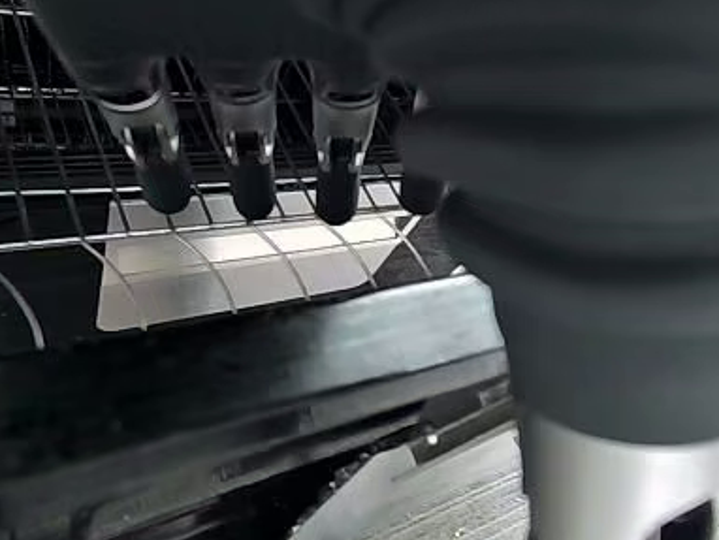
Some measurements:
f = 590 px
> What is the depth value of the point at [95, 377]? Tell me briefly.
Close to 3.7 inches.
> Say whether the point at [625, 529] is located less than 6.3 inches from the camera that shot this.
yes
> How far off is the point at [607, 339] from whoever took this picture? Tell me briefly.
Approximately 2.5 inches.
> If I'm looking through this camera, how far away is the point at [644, 177]? Tell me briefly.
Maybe 2.1 inches.
> Checking: how far is the point at [238, 42] from my camera right now? Answer in a sentence.
The point at [238, 42] sits about 3.3 inches away.
> Between the point at [467, 328] and the point at [260, 418], what's closest to the camera? Tell me briefly.
The point at [260, 418], by the look of it.
> In three-dimensional space, how far apart are the point at [644, 177] and the point at [625, 529]? Tell me briefly.
About 2.1 inches apart.
